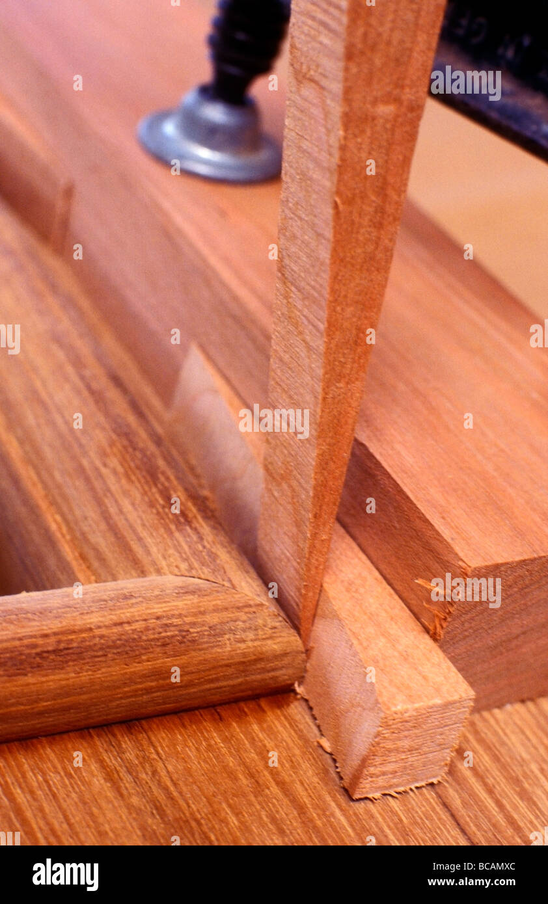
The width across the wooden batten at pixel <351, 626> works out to 0.018 meters.
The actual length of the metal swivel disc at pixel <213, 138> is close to 0.033 meters.
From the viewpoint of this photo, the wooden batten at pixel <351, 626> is 0.238 meters away.
